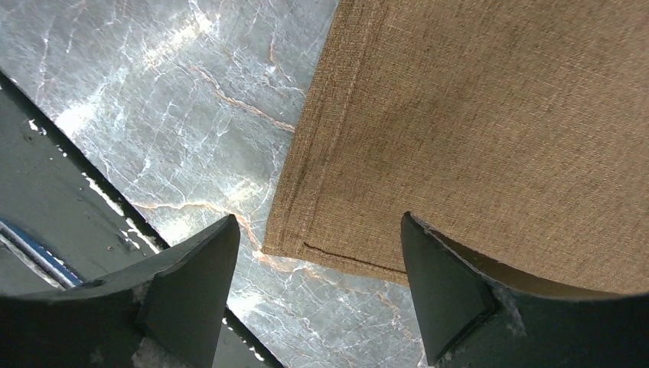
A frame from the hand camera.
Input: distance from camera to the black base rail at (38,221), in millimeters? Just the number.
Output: 189
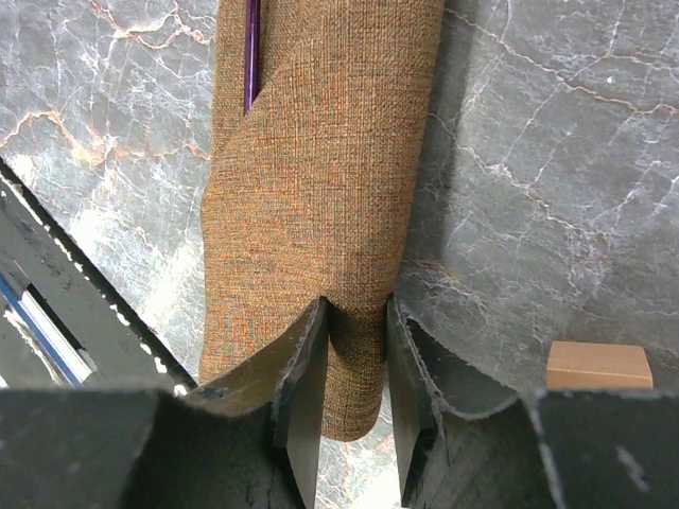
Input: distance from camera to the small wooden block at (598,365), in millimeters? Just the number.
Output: 120
